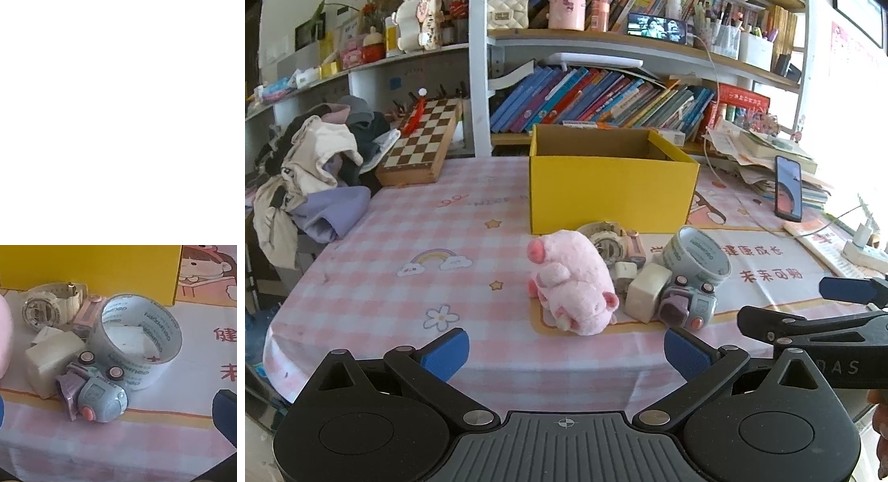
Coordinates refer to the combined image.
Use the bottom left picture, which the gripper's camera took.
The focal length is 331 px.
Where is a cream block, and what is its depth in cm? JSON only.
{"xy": [51, 361], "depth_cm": 27.6}
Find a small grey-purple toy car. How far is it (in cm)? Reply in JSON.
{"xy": [98, 396], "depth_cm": 25.2}
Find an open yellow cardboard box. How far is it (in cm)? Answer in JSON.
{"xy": [87, 250], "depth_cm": 38.7}
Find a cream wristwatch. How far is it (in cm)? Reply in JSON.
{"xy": [51, 305], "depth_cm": 34.7}
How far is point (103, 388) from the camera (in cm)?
25.5
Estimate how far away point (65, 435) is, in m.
0.259
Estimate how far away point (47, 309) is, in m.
0.354
